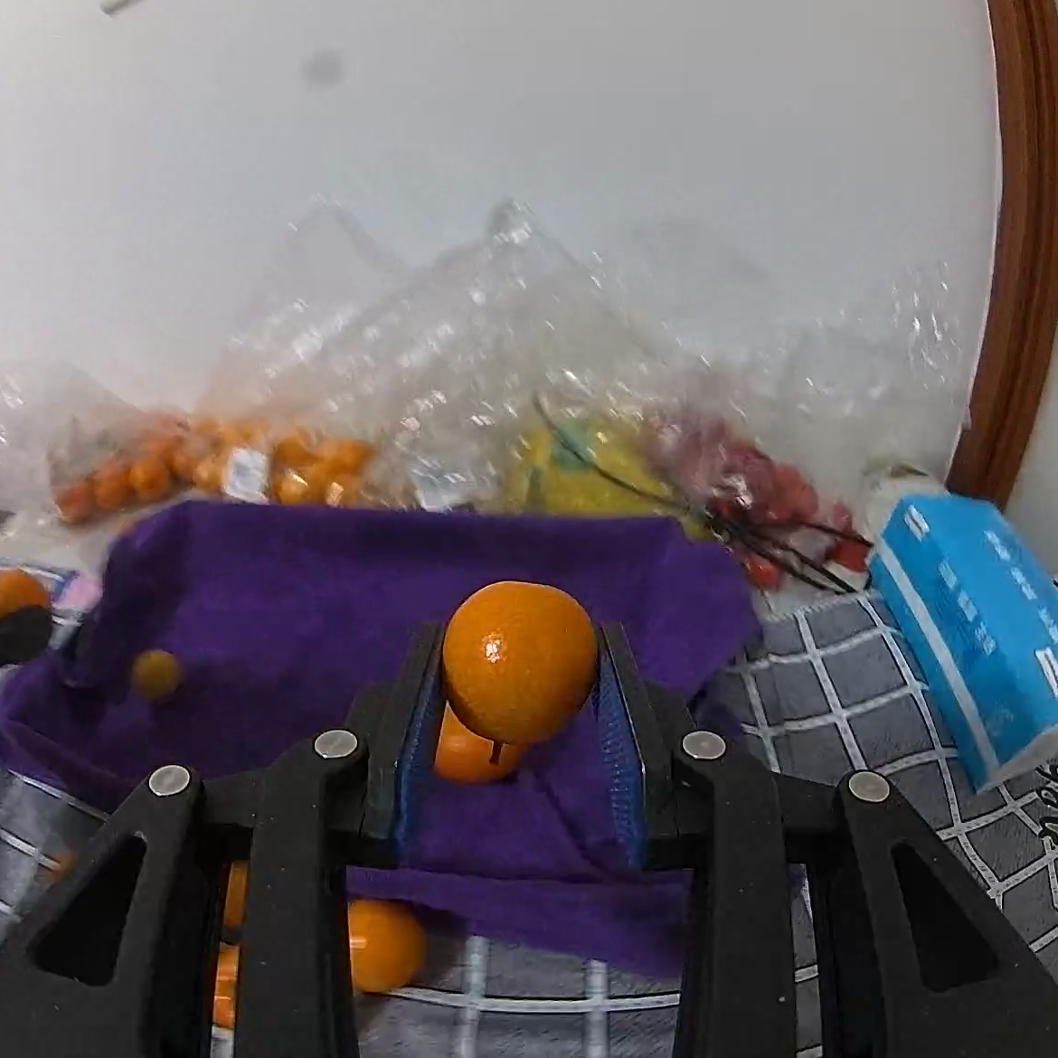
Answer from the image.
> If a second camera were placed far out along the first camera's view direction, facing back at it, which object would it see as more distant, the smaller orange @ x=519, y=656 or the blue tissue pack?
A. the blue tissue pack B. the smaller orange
B
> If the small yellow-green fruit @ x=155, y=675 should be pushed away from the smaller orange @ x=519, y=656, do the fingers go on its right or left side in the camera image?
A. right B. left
A
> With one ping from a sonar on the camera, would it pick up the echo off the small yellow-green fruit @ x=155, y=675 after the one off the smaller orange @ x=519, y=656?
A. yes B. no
A
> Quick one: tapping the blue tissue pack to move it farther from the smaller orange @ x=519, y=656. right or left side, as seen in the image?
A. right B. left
B
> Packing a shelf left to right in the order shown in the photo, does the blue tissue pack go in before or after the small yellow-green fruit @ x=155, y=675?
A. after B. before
A
